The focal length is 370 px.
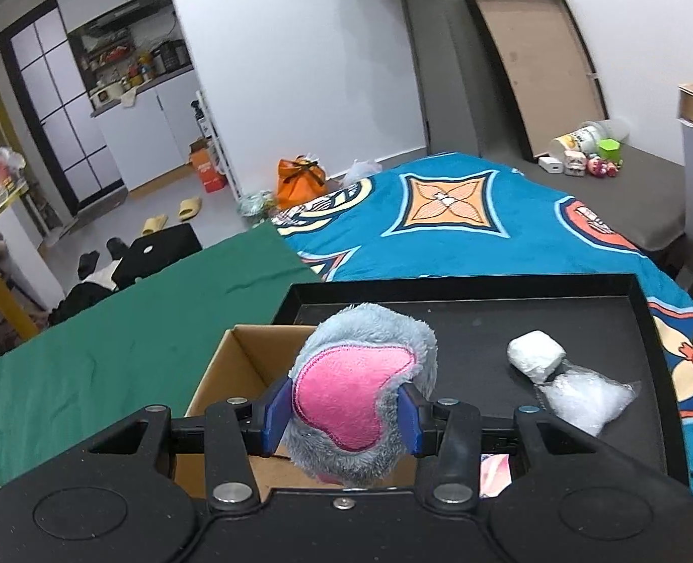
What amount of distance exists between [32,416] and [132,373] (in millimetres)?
225

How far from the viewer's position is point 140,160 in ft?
7.288

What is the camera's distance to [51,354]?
50.5cm

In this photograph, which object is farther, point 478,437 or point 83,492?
point 478,437

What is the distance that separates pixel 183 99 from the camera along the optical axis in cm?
209.0

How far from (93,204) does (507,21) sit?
3.182 meters

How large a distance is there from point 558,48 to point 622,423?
843mm

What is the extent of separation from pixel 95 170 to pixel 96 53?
0.984 m

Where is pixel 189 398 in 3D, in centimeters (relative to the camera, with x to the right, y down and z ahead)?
(-17.8, 13.2, 38.5)

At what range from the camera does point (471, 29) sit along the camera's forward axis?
0.604m

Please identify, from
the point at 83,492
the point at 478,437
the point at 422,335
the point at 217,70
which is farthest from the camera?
the point at 217,70

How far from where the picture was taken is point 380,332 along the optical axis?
0.131 meters

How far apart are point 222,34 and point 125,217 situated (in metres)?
1.518

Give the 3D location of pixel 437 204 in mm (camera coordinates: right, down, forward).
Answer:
(139, -119, 556)

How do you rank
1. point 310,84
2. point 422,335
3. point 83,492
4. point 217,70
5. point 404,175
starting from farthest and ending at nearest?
point 310,84 > point 217,70 > point 404,175 > point 422,335 > point 83,492

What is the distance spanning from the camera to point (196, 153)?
1.860 metres

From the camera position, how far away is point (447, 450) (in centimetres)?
7.0

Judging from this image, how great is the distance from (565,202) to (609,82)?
1.718 ft

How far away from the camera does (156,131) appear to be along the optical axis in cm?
214.3

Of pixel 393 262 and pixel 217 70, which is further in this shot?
pixel 217 70

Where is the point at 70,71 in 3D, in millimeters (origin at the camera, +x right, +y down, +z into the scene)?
(-2106, -1643, 1946)

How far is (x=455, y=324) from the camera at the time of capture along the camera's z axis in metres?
0.370

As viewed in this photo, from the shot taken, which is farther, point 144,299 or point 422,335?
point 144,299
